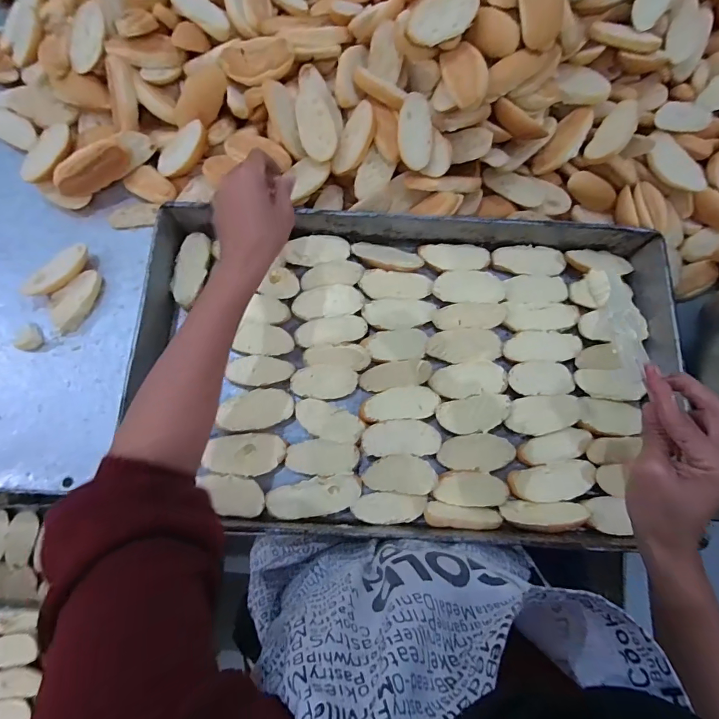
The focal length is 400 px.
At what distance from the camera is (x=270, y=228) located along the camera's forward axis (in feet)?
1.261

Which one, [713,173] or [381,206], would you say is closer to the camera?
[381,206]

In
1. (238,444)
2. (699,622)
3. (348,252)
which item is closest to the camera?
(699,622)

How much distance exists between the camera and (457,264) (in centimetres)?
52.3

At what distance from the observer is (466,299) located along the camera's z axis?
512 mm

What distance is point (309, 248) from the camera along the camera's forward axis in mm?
519

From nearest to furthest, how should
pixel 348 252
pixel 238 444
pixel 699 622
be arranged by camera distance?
1. pixel 699 622
2. pixel 238 444
3. pixel 348 252

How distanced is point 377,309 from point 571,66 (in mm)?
408

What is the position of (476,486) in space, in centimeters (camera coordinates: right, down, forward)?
(13.2, 14.4, 45.5)

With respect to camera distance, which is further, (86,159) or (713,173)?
(713,173)

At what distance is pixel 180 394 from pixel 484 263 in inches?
15.66

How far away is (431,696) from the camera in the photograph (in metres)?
0.206

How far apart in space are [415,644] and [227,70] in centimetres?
61.9

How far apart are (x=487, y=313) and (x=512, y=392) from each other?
0.337 feet

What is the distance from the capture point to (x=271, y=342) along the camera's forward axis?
0.494 metres

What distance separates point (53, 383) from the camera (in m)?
0.488

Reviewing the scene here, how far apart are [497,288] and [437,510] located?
0.281 m

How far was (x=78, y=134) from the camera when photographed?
0.540 m

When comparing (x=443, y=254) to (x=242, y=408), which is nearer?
(x=242, y=408)

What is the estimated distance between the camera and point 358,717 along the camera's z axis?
0.188m

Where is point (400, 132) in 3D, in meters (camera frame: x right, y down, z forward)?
(0.048, -0.267, 0.473)

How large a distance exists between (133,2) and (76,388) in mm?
486

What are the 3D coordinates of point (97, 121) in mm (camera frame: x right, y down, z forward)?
(-362, -330, 556)
